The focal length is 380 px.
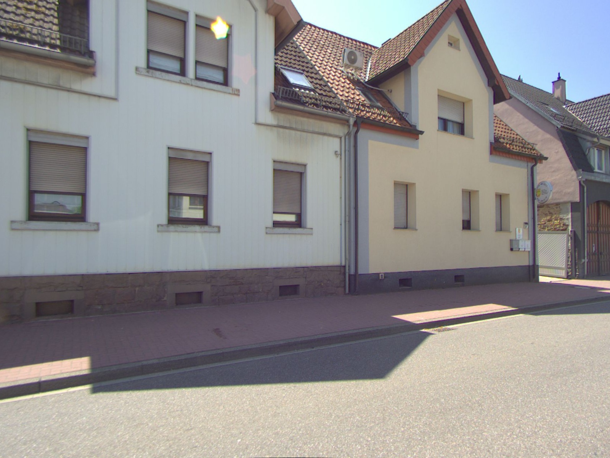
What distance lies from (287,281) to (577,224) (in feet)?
48.5

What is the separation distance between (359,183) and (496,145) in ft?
20.8

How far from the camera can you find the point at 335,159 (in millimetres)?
10013

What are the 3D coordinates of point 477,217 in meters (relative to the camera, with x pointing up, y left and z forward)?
(0.38, -5.91, 13.03)

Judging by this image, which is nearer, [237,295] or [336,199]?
[237,295]

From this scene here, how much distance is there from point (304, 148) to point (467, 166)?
6.47 m

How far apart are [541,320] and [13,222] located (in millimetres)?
9809

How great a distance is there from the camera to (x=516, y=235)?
14.3 meters

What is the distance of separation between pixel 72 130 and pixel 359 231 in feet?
22.6

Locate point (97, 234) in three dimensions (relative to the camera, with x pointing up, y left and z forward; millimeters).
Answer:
(-107, 3924, 6989)

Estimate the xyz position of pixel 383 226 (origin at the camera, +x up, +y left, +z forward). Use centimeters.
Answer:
(8, -220, 1068)

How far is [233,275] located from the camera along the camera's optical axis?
839 centimetres

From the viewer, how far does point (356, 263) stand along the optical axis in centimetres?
1015

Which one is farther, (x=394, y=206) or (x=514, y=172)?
(x=514, y=172)

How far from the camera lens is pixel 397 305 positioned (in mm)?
8188

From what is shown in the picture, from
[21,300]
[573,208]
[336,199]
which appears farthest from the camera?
[573,208]

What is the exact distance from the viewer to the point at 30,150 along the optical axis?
21.7 feet

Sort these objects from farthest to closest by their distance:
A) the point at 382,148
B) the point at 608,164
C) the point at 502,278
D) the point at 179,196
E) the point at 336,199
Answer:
1. the point at 608,164
2. the point at 502,278
3. the point at 382,148
4. the point at 336,199
5. the point at 179,196

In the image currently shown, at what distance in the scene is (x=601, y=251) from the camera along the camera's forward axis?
18.9 meters

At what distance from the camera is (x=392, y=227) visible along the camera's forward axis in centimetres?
1086

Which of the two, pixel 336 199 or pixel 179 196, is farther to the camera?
pixel 336 199

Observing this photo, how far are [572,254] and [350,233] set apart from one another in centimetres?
1296

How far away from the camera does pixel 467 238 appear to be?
1275 cm
